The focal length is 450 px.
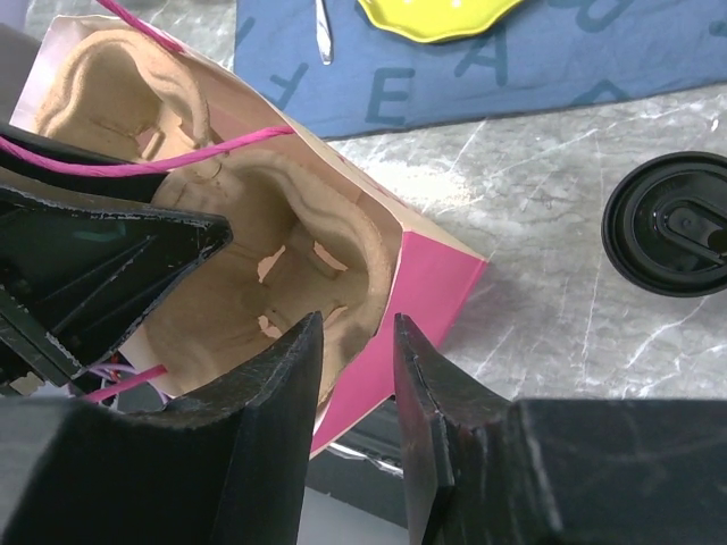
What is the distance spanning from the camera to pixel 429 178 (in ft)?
1.377

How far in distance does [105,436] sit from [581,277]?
39.1 centimetres

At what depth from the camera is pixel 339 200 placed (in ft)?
0.567

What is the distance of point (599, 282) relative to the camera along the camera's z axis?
369mm

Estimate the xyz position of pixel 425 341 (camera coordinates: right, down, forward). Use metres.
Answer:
(0.014, 0.018, 0.116)

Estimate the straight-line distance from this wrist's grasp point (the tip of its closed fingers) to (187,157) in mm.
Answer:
107

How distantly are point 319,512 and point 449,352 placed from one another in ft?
0.707

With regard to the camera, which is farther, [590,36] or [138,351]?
[590,36]

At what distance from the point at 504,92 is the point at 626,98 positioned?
0.319ft

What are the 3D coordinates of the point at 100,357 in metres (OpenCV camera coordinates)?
(-0.099, 0.032, 0.161)

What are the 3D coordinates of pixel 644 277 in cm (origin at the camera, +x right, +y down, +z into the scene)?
(17.2, 0.5, 27.9)

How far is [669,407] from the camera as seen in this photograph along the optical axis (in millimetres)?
33

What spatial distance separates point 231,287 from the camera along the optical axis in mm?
218

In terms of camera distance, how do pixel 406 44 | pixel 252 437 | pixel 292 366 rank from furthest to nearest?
pixel 406 44 → pixel 292 366 → pixel 252 437

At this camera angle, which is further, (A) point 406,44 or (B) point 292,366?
(A) point 406,44

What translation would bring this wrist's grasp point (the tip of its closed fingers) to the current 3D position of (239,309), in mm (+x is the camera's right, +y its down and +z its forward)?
(-61, 1, 73)

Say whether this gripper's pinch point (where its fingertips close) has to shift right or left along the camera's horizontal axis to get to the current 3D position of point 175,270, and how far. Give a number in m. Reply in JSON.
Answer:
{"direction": "left", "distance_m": 0.075}

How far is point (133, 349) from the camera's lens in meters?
0.200

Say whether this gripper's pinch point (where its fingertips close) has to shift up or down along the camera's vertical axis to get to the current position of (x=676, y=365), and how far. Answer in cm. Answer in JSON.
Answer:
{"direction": "down", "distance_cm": 5.7}

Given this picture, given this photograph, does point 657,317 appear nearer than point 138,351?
No

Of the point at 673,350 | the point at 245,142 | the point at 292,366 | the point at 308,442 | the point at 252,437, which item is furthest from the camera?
the point at 673,350

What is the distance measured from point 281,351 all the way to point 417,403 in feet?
0.137

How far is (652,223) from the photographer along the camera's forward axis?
0.267m

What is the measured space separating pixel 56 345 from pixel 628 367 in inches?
15.12

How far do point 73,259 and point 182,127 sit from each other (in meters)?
0.118

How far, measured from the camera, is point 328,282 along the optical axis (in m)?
0.208

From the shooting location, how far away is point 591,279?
0.371m
